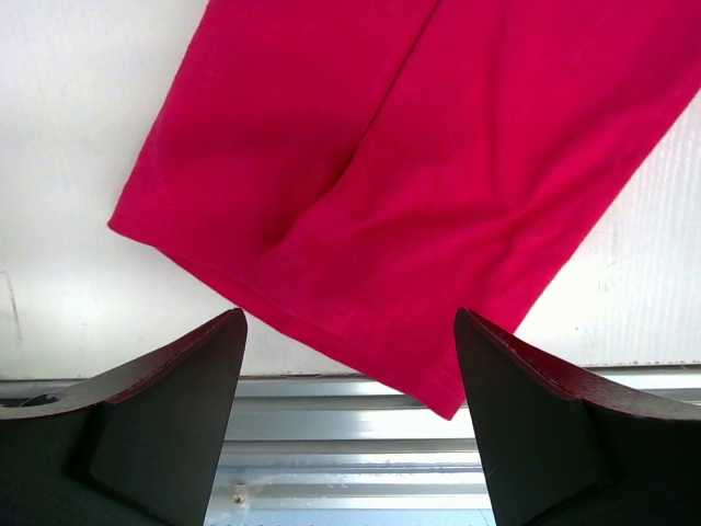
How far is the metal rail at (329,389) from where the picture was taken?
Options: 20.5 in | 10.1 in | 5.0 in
10.1 in
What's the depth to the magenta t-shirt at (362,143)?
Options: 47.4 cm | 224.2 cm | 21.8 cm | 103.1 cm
21.8 cm
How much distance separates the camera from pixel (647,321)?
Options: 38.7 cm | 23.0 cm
23.0 cm
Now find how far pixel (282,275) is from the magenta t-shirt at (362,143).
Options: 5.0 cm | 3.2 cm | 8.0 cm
8.0 cm
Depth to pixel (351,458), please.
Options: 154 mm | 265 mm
265 mm
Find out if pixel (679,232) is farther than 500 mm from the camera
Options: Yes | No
No
